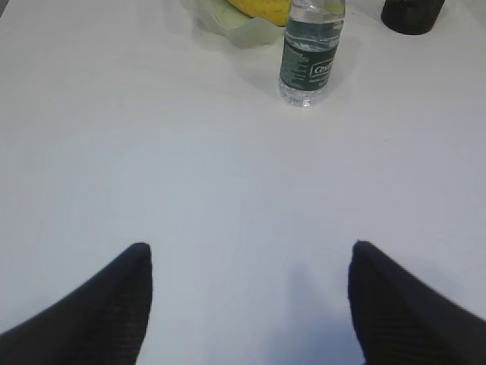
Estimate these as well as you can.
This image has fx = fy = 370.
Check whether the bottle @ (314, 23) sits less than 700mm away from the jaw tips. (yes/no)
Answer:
Yes.
